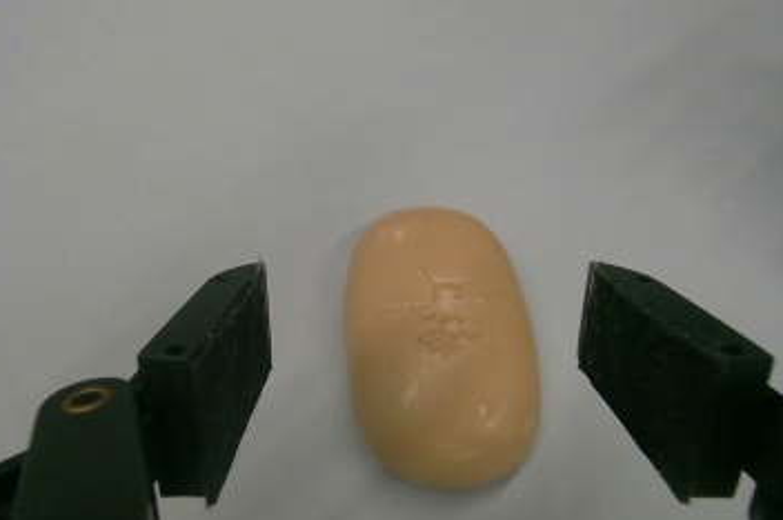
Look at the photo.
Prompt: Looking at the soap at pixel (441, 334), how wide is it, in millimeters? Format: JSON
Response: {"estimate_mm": 56}

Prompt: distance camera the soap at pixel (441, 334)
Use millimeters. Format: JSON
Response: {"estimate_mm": 141}

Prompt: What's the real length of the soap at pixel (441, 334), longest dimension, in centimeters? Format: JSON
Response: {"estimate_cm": 8.8}

